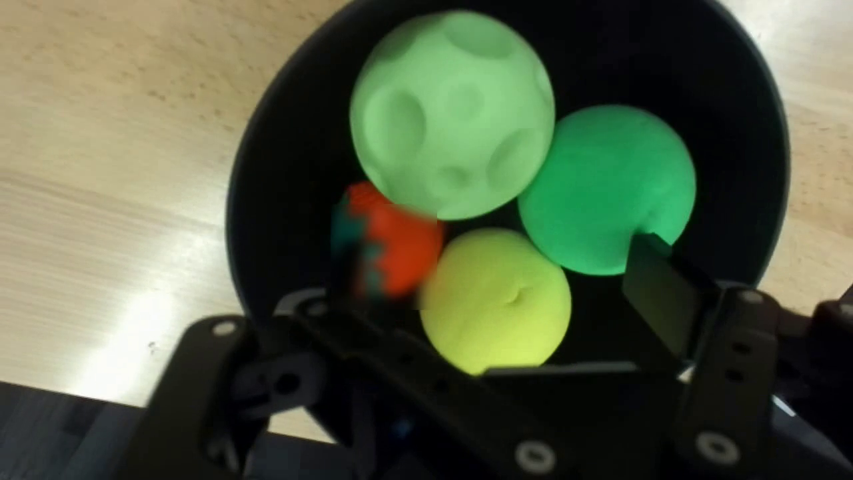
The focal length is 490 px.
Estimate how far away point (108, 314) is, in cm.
23.6
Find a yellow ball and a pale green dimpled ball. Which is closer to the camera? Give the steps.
Yellow ball: pixel (497, 301), depth ≈ 17.9 cm
Pale green dimpled ball: pixel (454, 113), depth ≈ 13.8 cm
Compare the depths: 13.8 < 17.9
Closer: pale green dimpled ball
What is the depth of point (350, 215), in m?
0.170
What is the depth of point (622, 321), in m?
0.216
